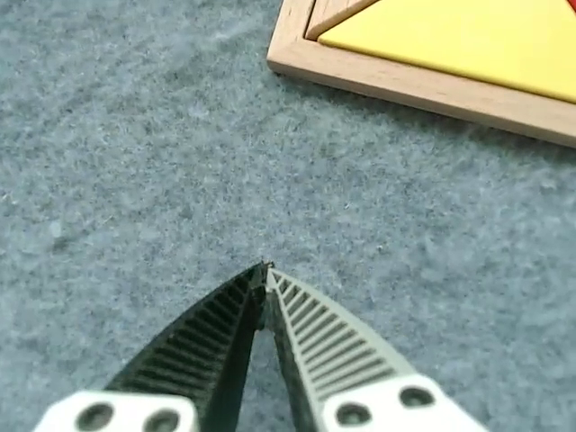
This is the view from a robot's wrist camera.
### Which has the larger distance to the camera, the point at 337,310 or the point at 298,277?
point at 298,277

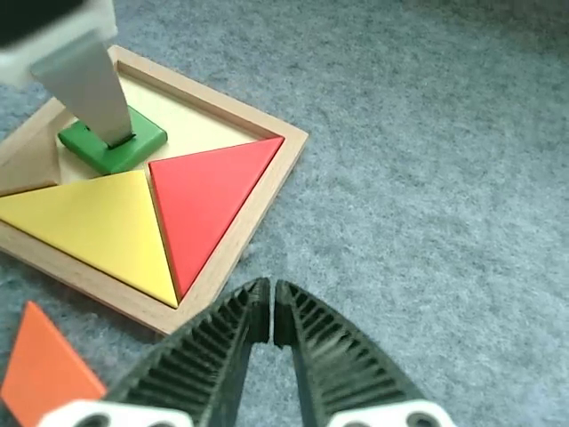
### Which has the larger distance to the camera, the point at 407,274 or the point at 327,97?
point at 327,97

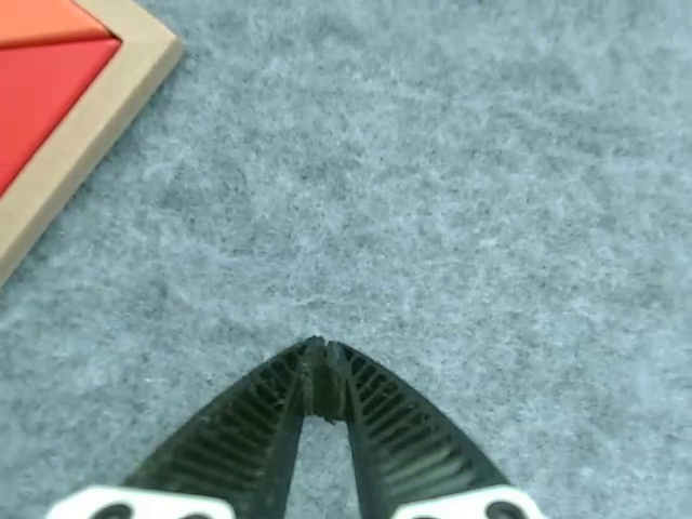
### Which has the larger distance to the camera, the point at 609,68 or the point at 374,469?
point at 609,68

